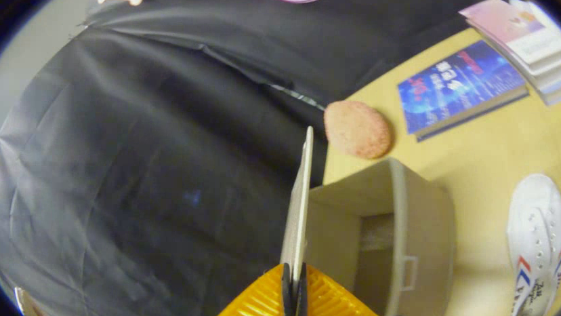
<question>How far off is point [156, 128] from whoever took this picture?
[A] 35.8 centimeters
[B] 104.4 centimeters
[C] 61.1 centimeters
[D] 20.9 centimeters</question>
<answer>C</answer>
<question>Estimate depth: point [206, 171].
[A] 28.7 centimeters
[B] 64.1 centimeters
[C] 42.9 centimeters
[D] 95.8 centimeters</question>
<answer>B</answer>
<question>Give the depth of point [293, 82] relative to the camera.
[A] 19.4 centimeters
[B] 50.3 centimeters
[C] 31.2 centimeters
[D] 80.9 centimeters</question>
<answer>D</answer>
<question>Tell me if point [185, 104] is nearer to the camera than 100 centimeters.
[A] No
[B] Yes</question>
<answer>B</answer>
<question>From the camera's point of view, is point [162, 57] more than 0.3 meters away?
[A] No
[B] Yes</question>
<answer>B</answer>
